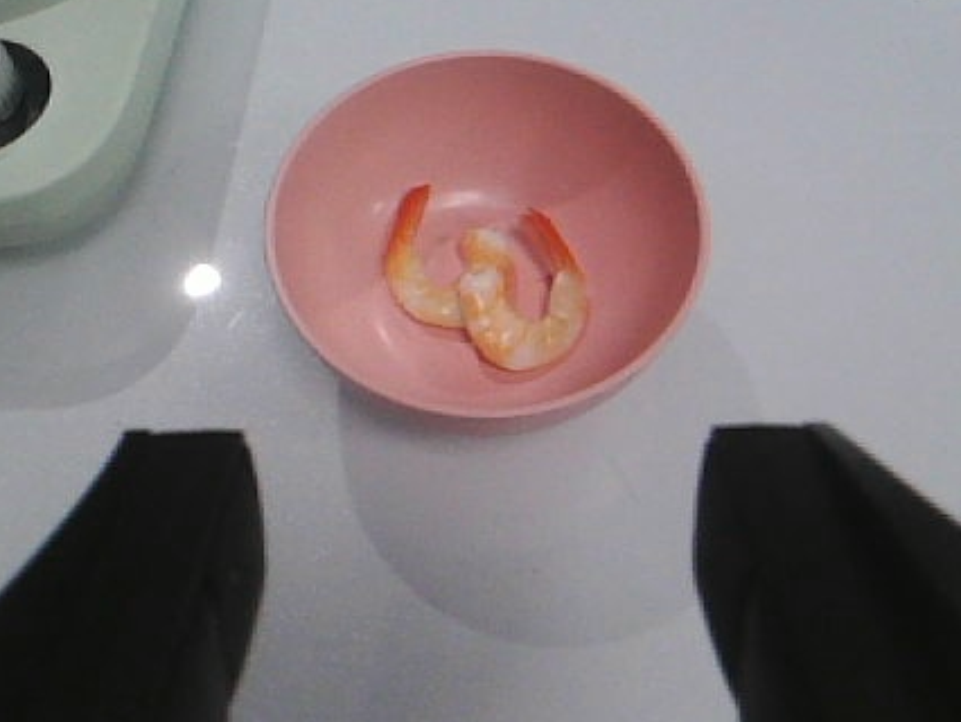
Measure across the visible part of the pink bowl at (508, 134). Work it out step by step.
Physical size ≈ 13.2 cm
Edge pixels: (267, 235), (707, 235)
Size in the image = 707 - 267 = 440 px
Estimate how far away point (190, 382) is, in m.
0.38
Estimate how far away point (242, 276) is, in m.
0.40
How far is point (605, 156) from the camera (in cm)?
37.9
